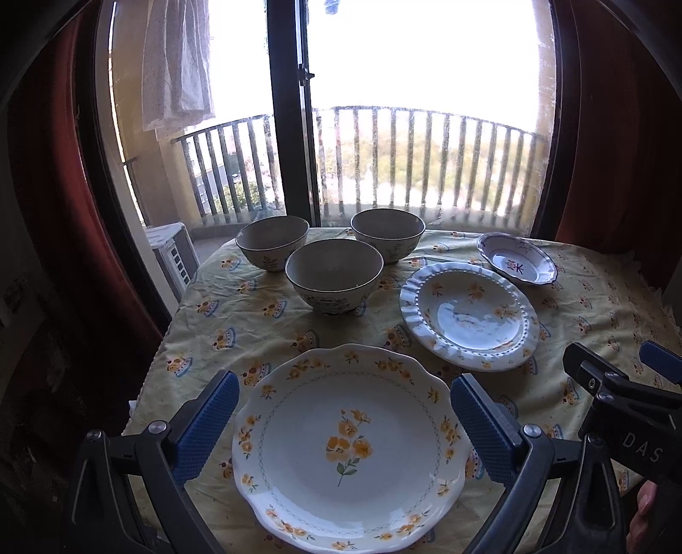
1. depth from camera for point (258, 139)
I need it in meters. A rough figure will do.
1.76 m
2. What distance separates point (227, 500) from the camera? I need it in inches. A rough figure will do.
7 in
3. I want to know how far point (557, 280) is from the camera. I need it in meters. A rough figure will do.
0.40 m
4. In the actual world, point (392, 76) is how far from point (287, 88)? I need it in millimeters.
263 mm
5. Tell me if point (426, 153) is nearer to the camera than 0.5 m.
no
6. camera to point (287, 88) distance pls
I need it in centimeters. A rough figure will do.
46 cm
